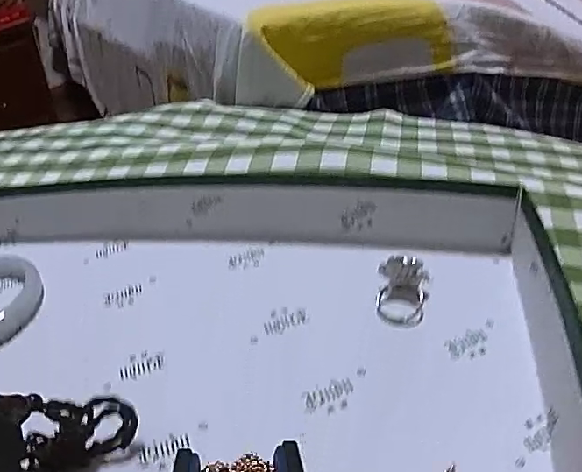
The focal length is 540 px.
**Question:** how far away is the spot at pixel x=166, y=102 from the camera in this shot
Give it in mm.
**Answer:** 743

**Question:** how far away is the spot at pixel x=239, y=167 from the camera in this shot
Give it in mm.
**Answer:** 322

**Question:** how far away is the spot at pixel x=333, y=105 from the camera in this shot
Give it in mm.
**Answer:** 509

